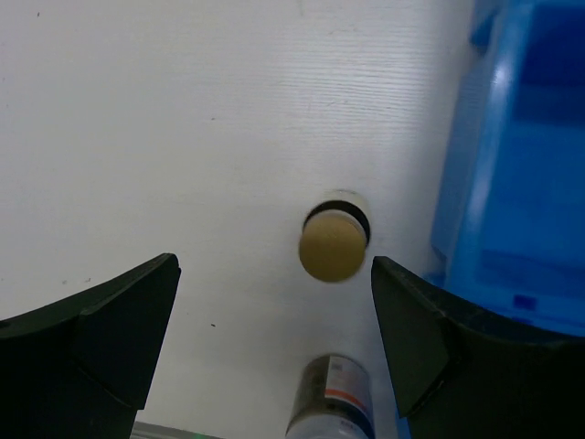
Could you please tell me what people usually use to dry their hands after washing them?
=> A towel.
Estimate the distance that separates the spot @ <512, 165> and the point at <18, 14>. Use millimeters. No need to be exact.
=> 445
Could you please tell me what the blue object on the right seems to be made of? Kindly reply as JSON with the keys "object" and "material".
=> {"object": "blue object on the right", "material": "plastic"}
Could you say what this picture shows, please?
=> The picture shows a gripper's dark fingers over a light surface with a small tan-topped object, a labelled cylinder and a blue container.
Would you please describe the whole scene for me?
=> A pale tabletop is seen from above, with two dark gripper fingers reaching in from the lower left and lower right. A small upright object with a tan top and a dark band stands near the middle, and a shiny cylinder with a label is at the bottom between the fingers. Along the right side is a bright blue container.
